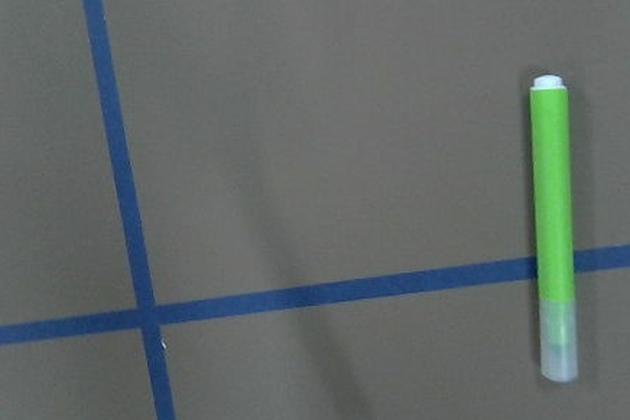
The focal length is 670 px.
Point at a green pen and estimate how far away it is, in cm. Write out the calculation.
Location: (548, 91)
Opposite edges: (548, 75), (559, 381)
Apparent size = √((559 - 548)² + (381 - 75)²) = 306 px
Actual size ≈ 13.6 cm
Distance from the camera = focal length · actual size / apparent size = 670 · 13.6 / 306 = 29.8 cm
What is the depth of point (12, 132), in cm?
33.9
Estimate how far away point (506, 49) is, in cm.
30.0
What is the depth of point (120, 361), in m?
0.336
